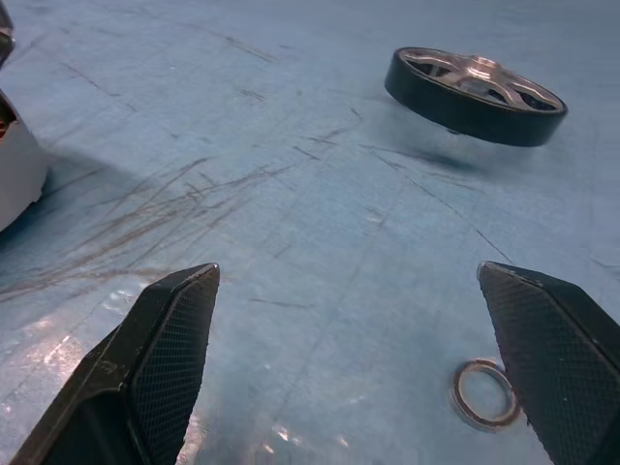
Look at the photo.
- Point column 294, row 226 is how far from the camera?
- 6.3 inches
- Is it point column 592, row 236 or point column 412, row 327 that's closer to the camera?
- Point column 412, row 327
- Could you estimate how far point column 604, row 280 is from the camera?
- 5.9 inches
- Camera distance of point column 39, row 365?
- 4.6 inches
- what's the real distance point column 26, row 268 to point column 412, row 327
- 5.5 inches
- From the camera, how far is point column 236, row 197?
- 6.6 inches
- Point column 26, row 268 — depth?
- 5.4 inches
